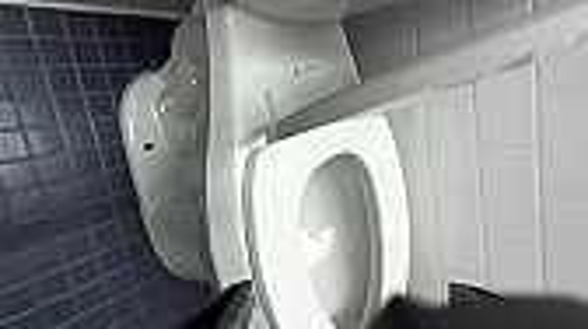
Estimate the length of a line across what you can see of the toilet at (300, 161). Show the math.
True span ≈ 52.7 cm
Opposite edges: (142, 201), (390, 139)
Apparent span = √((390 - 142)² + (201 - 139)²) = 256 px
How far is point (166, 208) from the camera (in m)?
0.67
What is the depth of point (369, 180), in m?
0.55
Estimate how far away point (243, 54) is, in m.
0.35
